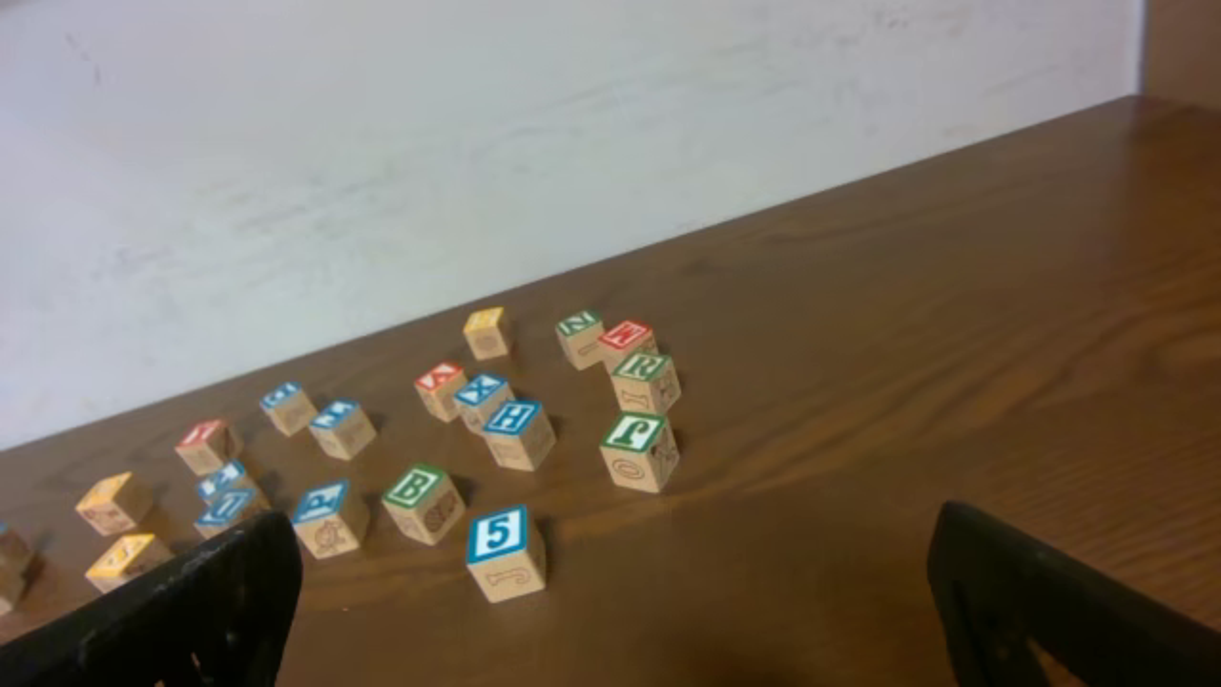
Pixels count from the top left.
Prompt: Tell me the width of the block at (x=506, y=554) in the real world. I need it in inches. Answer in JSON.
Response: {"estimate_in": 1.4}

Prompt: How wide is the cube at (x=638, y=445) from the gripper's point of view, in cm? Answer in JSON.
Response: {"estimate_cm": 4.1}

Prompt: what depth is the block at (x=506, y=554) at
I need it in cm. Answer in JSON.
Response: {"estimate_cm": 28.9}

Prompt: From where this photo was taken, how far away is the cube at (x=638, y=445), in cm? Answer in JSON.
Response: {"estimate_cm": 32.5}

